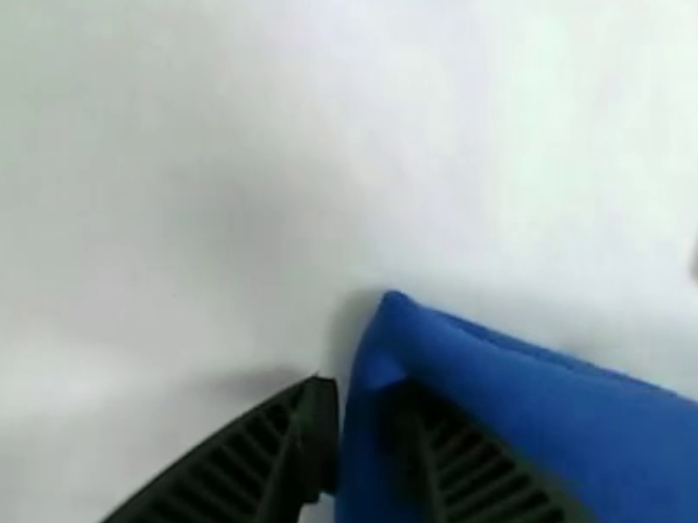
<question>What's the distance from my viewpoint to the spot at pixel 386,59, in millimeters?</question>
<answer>That's 118 millimeters.</answer>
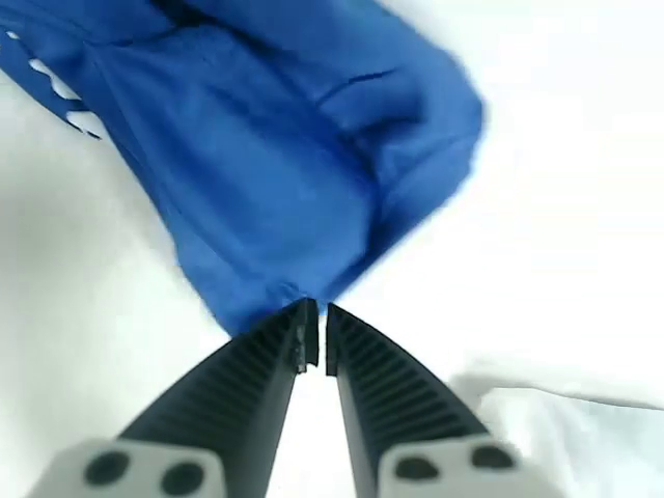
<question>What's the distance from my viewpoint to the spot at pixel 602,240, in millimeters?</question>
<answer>That's 242 millimeters.</answer>
